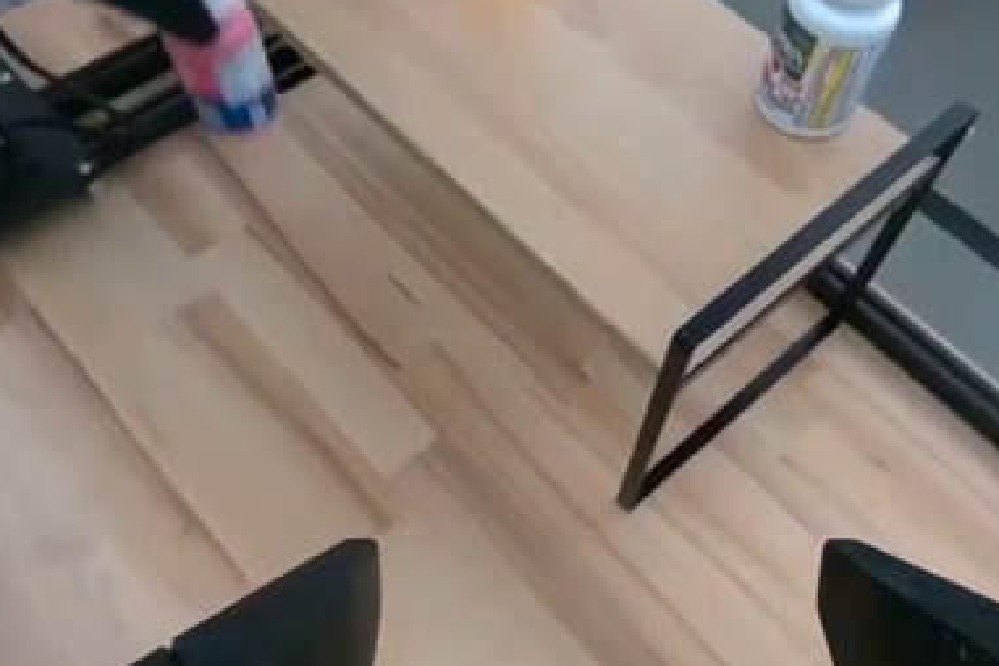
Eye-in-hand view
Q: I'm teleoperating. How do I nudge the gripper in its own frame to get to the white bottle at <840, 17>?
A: right: 12.7 cm, then up: 9.3 cm, then forward: 32.0 cm
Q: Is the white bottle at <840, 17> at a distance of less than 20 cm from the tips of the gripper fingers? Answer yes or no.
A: no
